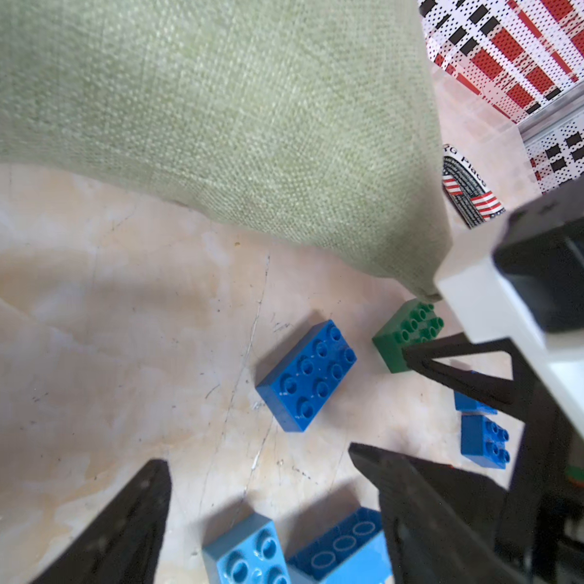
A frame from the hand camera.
If this photo were mirrored left to right, would the green brick at (412, 327) end up on the right half?
Answer:
No.
If I pad the canvas so the green brick at (412, 327) ends up centred, which side needs the extra padding, left or right?
Answer:
Right.
